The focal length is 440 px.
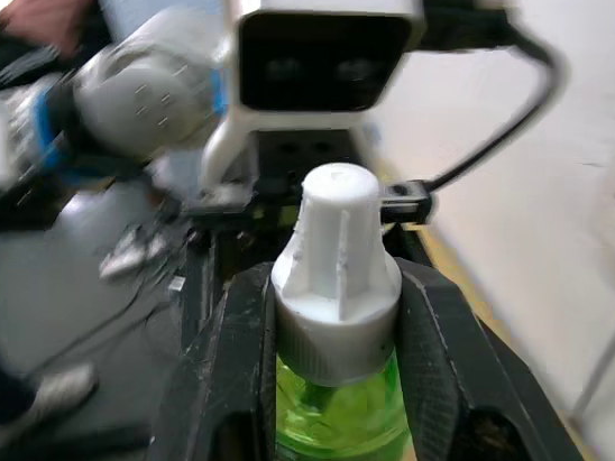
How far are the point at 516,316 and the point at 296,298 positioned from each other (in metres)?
0.402

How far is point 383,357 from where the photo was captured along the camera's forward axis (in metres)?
0.088

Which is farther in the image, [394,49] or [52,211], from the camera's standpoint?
[52,211]

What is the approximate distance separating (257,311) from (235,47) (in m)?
0.075

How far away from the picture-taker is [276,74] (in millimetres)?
128

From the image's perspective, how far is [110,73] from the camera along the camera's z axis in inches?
8.13

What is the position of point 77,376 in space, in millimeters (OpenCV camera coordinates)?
(-604, 384, 1135)

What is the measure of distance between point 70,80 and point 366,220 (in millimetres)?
218

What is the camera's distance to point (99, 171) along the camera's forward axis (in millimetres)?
245

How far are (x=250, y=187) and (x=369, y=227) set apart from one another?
0.071 metres

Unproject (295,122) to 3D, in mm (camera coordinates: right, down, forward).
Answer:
(-4, -36, 148)

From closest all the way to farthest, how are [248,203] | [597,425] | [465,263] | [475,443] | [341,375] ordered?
[475,443] < [341,375] < [248,203] < [597,425] < [465,263]

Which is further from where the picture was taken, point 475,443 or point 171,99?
point 171,99

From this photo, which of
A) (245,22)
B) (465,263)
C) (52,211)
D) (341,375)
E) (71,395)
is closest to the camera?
(341,375)

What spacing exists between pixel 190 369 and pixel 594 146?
30.9 cm

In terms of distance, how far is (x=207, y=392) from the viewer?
0.060m

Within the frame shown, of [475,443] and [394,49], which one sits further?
[394,49]

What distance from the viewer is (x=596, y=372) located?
0.325 meters

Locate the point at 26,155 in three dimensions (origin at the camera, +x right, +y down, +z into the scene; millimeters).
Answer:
(-155, -42, 236)

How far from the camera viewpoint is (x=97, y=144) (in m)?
0.229

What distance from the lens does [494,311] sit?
18.11 inches

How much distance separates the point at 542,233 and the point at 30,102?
37.1 cm

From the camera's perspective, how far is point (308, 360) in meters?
0.085
